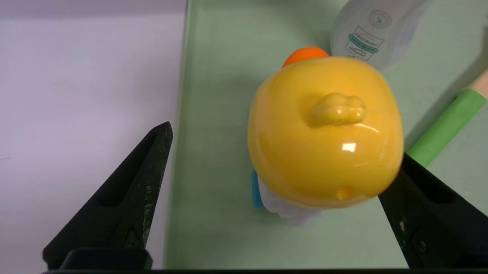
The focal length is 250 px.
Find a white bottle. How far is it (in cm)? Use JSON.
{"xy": [375, 30], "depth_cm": 13.1}
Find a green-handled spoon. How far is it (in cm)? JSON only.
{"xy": [446, 131], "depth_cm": 15.9}
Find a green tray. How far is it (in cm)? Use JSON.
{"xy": [214, 76], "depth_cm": 19.3}
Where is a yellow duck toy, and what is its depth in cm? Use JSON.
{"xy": [324, 133], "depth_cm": 6.1}
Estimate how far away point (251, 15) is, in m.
0.201
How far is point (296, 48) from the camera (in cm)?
19.2
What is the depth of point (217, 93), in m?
0.190
